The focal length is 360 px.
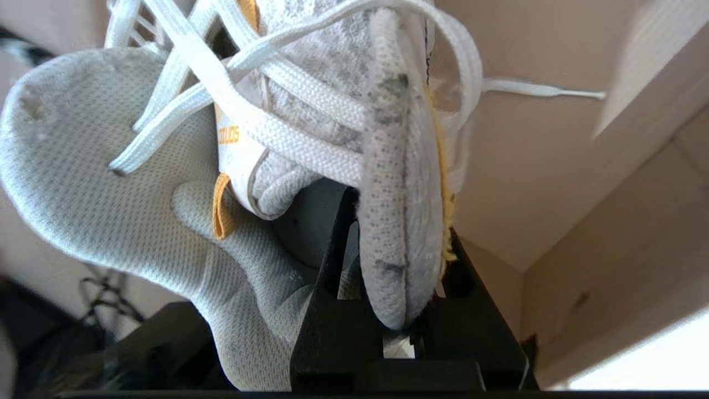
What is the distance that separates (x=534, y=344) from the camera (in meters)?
0.228

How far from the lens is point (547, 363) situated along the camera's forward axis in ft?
0.676

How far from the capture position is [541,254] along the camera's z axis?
28.9cm

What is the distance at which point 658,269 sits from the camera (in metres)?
0.168

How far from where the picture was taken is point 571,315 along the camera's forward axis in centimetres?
20.9

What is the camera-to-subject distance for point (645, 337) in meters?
0.157

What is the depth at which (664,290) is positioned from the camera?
0.158 metres

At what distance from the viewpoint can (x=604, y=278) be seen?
0.202m

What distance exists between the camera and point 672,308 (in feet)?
0.494

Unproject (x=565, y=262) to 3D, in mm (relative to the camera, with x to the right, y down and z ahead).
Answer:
(147, 44, 250)
